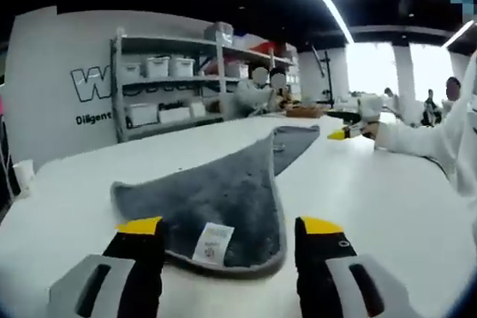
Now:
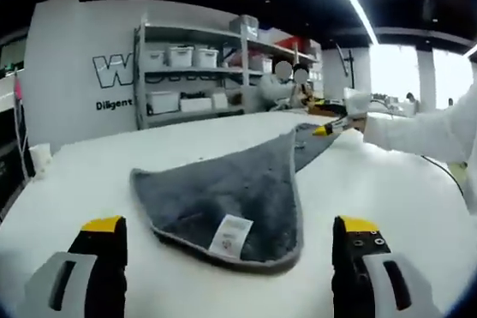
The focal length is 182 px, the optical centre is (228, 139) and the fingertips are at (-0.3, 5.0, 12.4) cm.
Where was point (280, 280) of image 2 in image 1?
[267, 284]
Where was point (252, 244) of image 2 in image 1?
[234, 251]
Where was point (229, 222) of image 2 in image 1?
[211, 230]
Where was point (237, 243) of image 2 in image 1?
[220, 250]
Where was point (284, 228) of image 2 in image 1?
[267, 233]
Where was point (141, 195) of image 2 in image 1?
[123, 209]
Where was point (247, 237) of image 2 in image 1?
[229, 243]
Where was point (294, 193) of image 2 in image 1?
[274, 197]
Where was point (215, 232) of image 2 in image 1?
[197, 241]
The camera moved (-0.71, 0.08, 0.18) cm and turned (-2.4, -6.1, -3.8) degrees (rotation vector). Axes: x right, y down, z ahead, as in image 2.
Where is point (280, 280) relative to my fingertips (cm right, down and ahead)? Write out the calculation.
Same point in image 1: (267, 284)
Lens distortion: too large to triangulate
Depth ≈ 11.5 cm
Right of the camera ≈ 4.4 cm
Down from the camera ≈ 11.9 cm
Offset = (right, down, depth) - fingertips = (4.4, 11.9, 11.5) - (-0.3, 5.0, 12.4) = (4.7, 6.9, -0.9) cm
Between the fingers? no
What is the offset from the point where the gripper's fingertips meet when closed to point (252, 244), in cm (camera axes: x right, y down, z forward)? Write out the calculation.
Same point in image 1: (234, 251)
Lens distortion: too large to triangulate
Depth ≈ 15.1 cm
Right of the camera ≈ 2.3 cm
Down from the camera ≈ 9.9 cm
Offset = (right, down, depth) - fingertips = (2.3, 9.9, 15.1) - (-0.3, 5.0, 12.4) = (2.6, 4.9, 2.7) cm
Between the fingers? no
